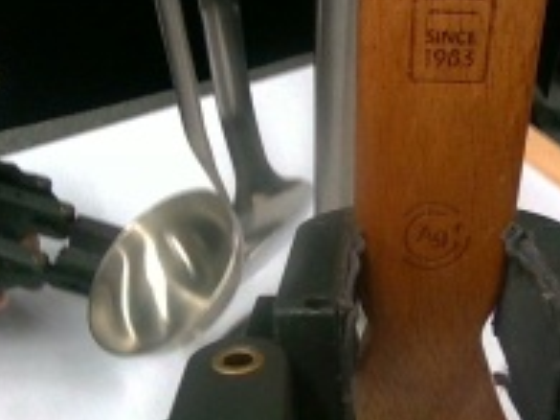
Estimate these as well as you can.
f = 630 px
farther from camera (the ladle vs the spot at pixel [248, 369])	The ladle
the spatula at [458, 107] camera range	8 centimeters
